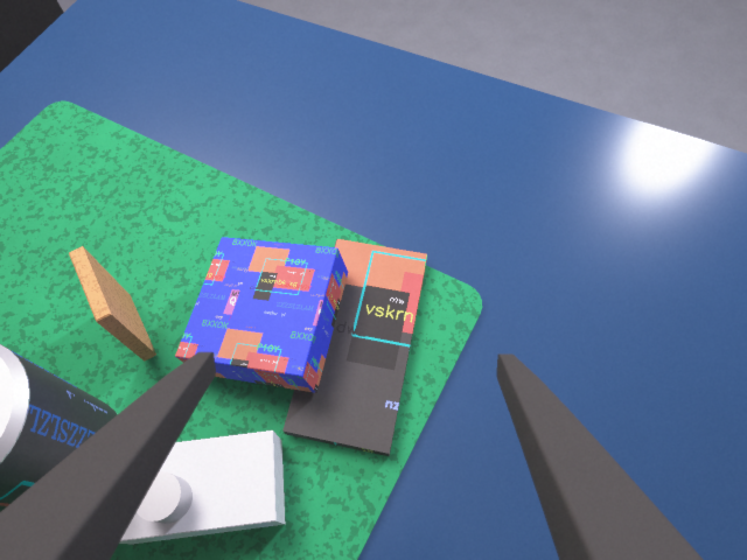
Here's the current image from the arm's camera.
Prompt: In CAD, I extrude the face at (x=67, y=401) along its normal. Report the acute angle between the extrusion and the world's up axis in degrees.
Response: 90 degrees

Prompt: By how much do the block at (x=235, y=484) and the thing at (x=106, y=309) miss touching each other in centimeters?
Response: 6.2 centimetres

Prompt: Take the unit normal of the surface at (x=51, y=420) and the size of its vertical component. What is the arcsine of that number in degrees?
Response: 0 degrees

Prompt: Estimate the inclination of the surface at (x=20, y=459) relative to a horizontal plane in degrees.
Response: 90 degrees

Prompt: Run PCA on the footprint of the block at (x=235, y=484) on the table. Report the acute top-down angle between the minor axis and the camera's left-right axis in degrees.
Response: 86 degrees

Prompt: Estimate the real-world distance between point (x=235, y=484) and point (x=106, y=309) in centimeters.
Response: 11.9 centimetres

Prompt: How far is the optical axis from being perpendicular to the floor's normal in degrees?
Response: 63 degrees

